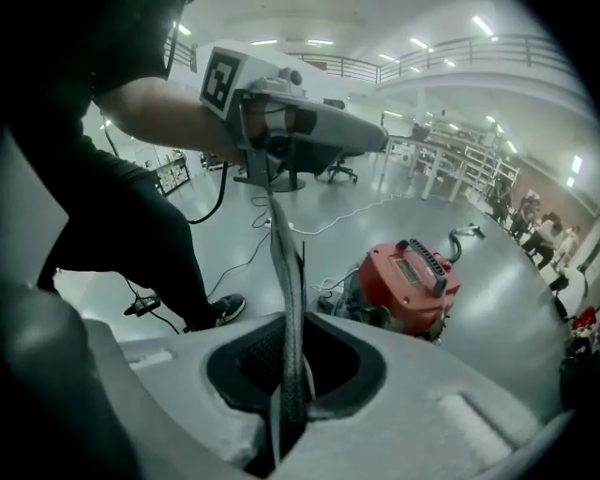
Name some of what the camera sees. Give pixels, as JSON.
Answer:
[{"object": "dust bag", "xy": [284, 273]}]

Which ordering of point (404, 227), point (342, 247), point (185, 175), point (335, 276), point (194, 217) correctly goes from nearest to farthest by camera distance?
point (335, 276)
point (342, 247)
point (404, 227)
point (194, 217)
point (185, 175)

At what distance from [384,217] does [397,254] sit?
3.581ft

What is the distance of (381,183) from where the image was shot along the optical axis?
193.9cm

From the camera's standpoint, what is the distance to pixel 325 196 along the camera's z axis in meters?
1.52

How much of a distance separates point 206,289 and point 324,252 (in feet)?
2.50

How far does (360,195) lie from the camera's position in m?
1.56

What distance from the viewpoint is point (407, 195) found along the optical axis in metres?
1.65

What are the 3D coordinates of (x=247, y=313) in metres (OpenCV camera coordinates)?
(-0.264, 0.366, 0.616)

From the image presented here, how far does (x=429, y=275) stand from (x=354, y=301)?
0.17 m

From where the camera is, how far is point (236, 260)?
0.87m

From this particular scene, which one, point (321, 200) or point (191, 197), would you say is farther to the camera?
point (191, 197)

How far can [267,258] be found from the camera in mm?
870

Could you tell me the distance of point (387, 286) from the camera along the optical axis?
0.743 ft

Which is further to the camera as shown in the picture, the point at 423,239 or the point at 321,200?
the point at 321,200

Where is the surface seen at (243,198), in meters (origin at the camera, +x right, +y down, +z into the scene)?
(-0.692, -0.483, 1.555)

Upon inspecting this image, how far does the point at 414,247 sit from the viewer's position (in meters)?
0.25

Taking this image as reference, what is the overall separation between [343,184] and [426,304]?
1.90 m
